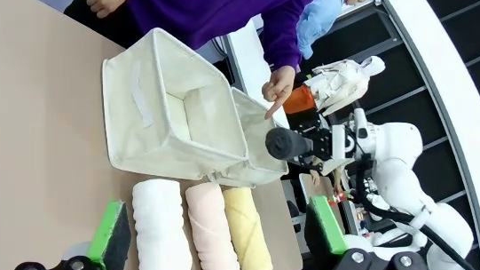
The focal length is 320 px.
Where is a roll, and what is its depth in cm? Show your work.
Location: (208, 221)
Opposite edges: (194, 241), (229, 233)
Size in pixels = √((229 − 194)² + (241 − 233)²) = 36 px
Real size ≈ 7.0 cm
Depth = focal length × real size / size in pixels = 320 × 7.0 / 36 = 62.2 cm
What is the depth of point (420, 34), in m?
3.77
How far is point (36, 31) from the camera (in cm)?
46.3
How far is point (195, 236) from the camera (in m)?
0.60
